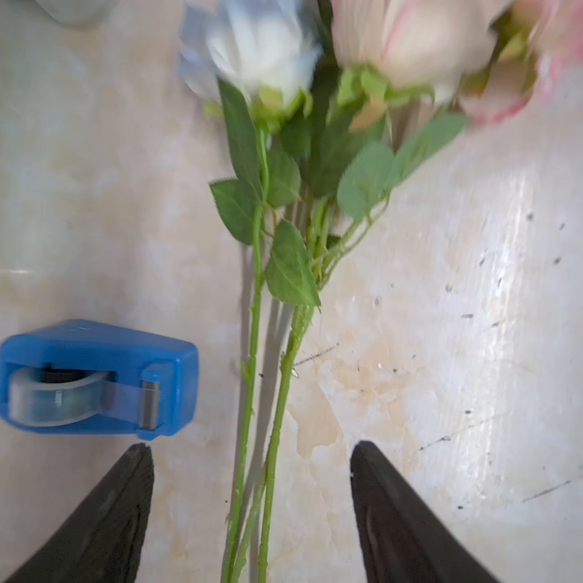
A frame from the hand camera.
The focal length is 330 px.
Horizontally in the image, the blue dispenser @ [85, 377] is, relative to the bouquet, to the left.
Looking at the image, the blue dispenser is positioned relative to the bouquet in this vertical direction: down.
